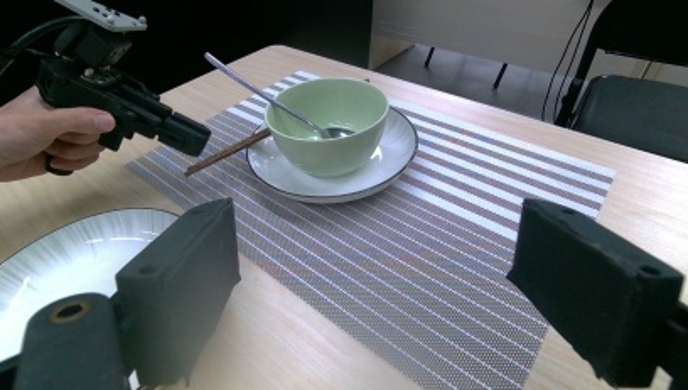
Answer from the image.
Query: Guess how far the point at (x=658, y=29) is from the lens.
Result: 61.6 centimeters
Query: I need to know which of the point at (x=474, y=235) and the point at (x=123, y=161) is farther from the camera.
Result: the point at (x=123, y=161)
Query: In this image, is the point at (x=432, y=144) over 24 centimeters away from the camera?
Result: yes
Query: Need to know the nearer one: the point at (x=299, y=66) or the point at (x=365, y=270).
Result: the point at (x=365, y=270)
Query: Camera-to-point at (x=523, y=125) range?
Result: 44.0 centimeters
